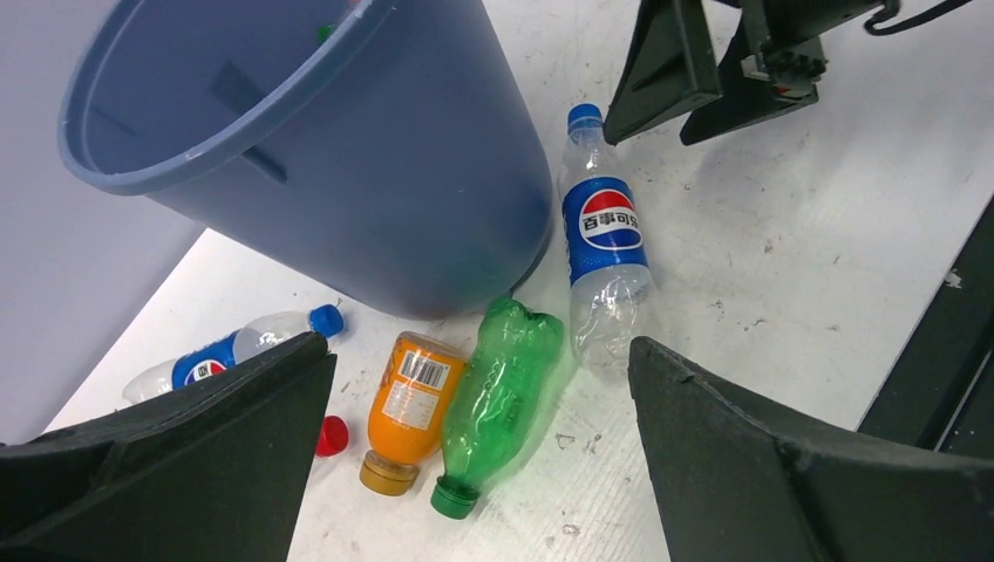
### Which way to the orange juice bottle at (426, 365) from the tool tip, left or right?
left

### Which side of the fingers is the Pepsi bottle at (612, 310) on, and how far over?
9 centimetres to the right

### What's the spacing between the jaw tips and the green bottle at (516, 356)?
21 centimetres

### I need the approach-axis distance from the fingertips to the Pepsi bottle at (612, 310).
13 centimetres

